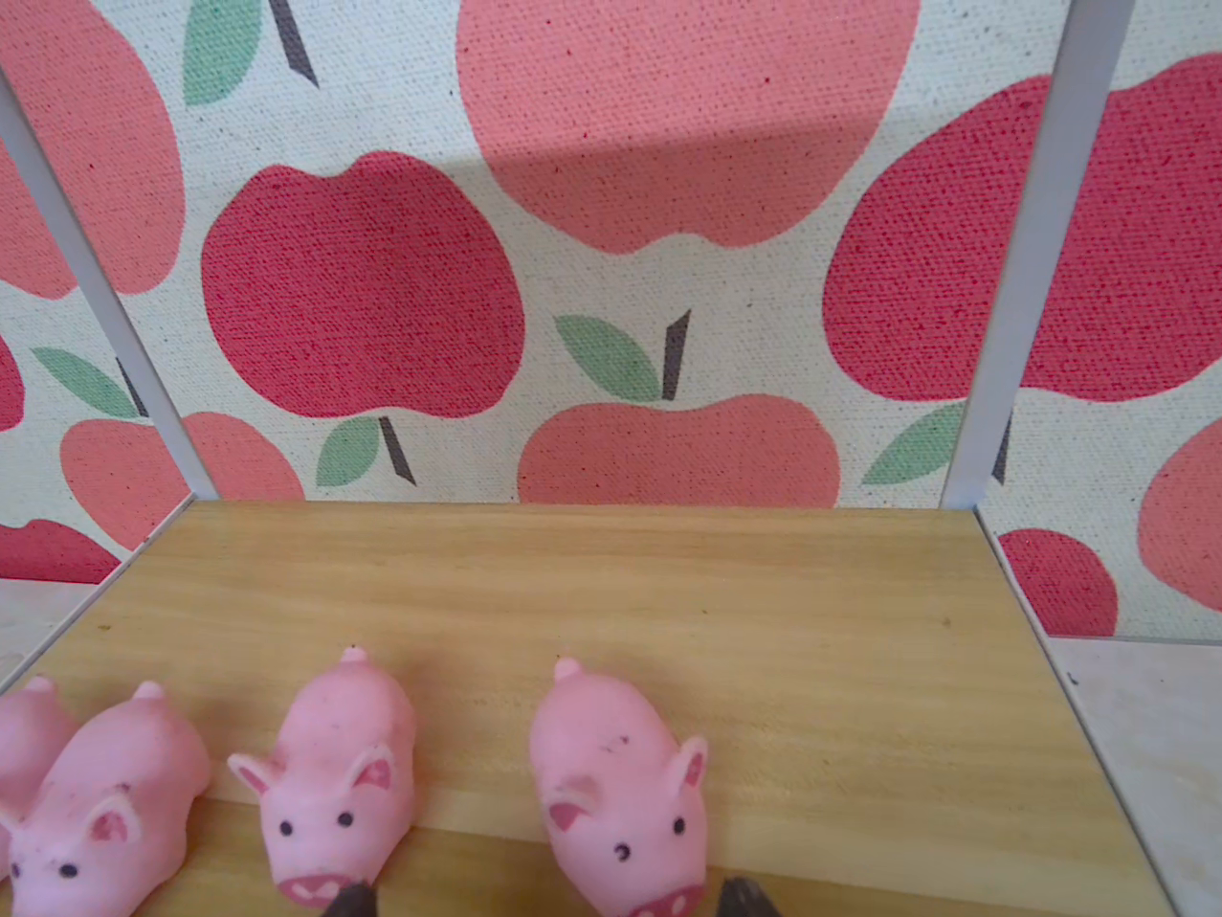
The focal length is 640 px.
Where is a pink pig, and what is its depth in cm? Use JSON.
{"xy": [335, 783], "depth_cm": 12.6}
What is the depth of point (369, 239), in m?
0.34
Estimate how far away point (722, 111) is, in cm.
28.0
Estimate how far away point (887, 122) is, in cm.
27.2
